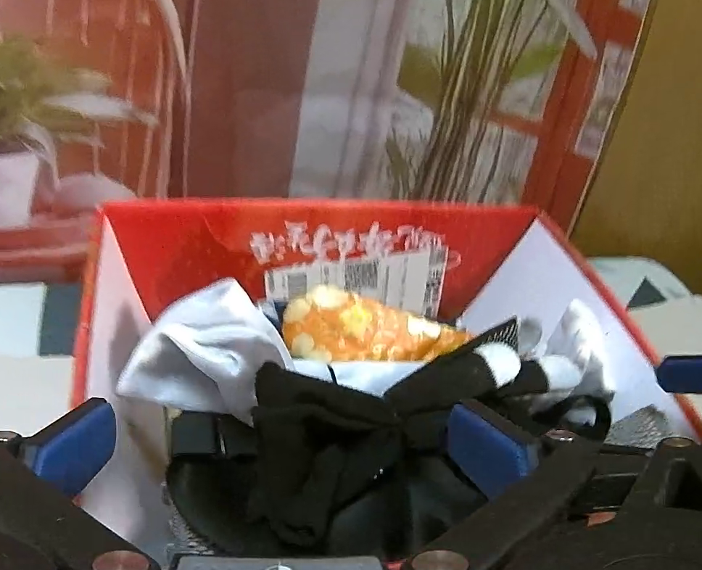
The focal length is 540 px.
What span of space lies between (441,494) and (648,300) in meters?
0.456

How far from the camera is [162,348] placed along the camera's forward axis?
0.749 ft

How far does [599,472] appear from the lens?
3.42 inches

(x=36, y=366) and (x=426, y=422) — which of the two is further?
(x=36, y=366)

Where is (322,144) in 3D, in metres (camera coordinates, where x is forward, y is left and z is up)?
(0.547, 0.028, 0.145)

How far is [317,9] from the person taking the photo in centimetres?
44.5

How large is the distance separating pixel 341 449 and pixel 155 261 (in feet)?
0.572

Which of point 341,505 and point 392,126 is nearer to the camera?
point 341,505

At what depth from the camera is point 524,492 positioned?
8.0 centimetres

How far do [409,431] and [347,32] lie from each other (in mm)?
379

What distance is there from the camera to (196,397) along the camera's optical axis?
233mm

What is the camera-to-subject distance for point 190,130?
0.493 meters

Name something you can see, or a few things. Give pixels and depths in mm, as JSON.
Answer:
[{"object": "red box", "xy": [175, 236], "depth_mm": 316}, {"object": "printed backdrop", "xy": [14, 4], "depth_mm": 350}]

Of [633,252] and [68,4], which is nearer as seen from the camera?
[68,4]

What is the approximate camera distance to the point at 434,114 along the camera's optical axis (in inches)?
21.72

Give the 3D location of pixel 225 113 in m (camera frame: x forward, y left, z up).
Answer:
(0.492, 0.118, 0.166)

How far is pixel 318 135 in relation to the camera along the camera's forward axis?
0.537 meters

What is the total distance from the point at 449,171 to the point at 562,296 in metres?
0.287
